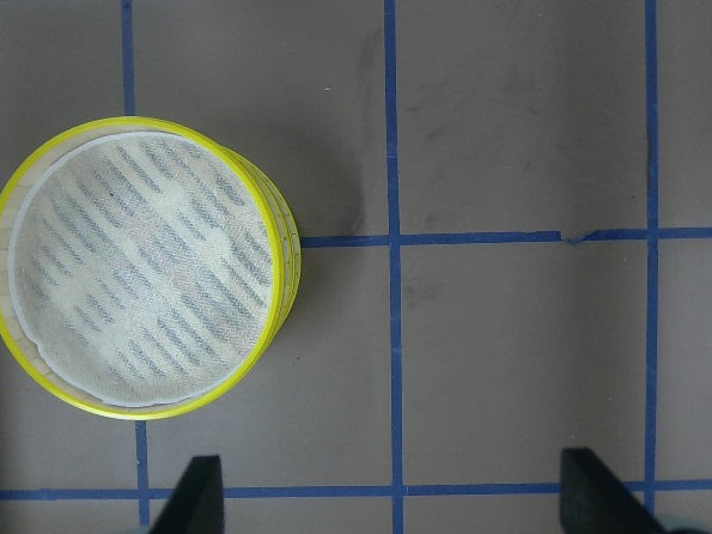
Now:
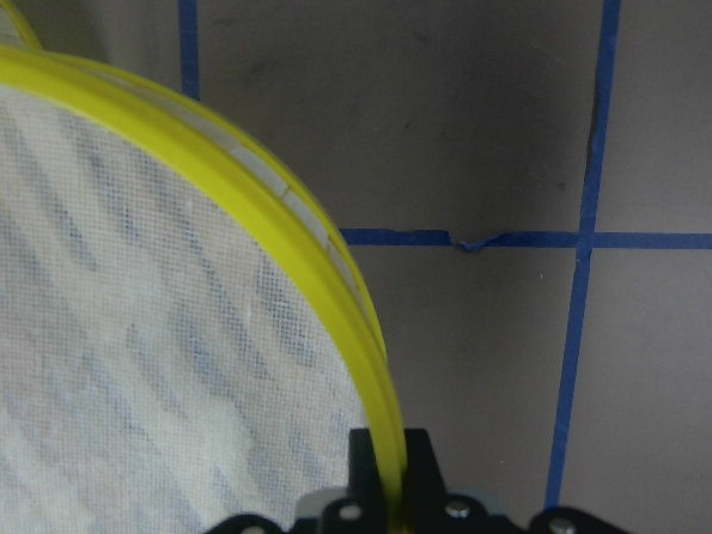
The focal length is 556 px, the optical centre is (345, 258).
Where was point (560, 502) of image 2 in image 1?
[657, 433]
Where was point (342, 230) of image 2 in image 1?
[489, 233]
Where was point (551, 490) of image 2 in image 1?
[648, 423]
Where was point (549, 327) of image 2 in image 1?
[634, 296]
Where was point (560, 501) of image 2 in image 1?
[657, 432]
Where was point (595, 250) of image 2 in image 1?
[660, 240]
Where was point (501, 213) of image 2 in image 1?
[594, 218]
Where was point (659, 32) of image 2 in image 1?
[685, 99]
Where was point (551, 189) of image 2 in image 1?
[625, 201]
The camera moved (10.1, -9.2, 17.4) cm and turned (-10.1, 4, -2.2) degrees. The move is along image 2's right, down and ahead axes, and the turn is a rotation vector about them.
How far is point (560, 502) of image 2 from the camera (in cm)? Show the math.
Match in image 1: (657, 433)
Lens distortion: small
Corrected for the turn = (657, 433) rotated by (10.1, -4, 2.2) degrees = (592, 336)
Disparity in y = 336 - 502 = -166 px
Pixels from centre = 336 - 258 = 78 px
Depth = (focal length · move down - pixels from centre · move ahead) / disparity = (556 · (-9.2) - 78 · 17.4) / (-166) = (-5115.2 - 1357.2) / (-166) = -6472.4 / (-166) = 39.0 cm
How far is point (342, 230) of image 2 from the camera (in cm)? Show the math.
Match in image 1: (489, 233)
Lens distortion: small
Corrected for the turn = (489, 233) rotated by (10.1, -4, 2.2) degrees = (454, 139)
Disparity in x = 454 - 342 = 112 px
Pixels from centre = 454 - 345 = 109 px
Depth = (focal length · move right - pixels from centre · move ahead) / disparity = (556 · 10.1 - 109 · 17.4) / 112 = (5615.6 - 1896.6) / 112 = 3719 / 112 = 33.2 cm
